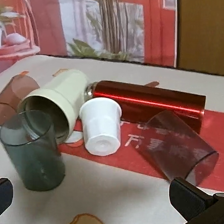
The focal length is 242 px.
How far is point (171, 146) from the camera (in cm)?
27.8
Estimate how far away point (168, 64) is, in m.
0.773
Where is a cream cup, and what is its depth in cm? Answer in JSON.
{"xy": [54, 100], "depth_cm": 33.0}
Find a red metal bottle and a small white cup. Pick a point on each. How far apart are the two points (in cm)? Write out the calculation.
Red metal bottle: pixel (151, 102), depth ≈ 36.0 cm
Small white cup: pixel (100, 128), depth ≈ 32.6 cm
Gap across the image ≈ 8.7 cm
Depth gap = 36.0 - 32.6 = 3.4 cm
Total distance = sqrt(gap across the image^2 + depth gap^2) = sqrt(8.7^2 + 3.4^2) = 9.3 cm
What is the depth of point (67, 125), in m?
0.389
